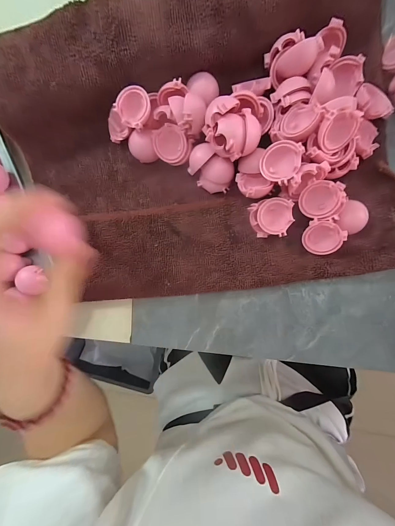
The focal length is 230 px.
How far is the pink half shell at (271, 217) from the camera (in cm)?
19.4
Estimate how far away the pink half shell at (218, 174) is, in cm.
20.0
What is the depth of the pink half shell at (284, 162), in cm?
17.4
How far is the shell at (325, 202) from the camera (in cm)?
18.3
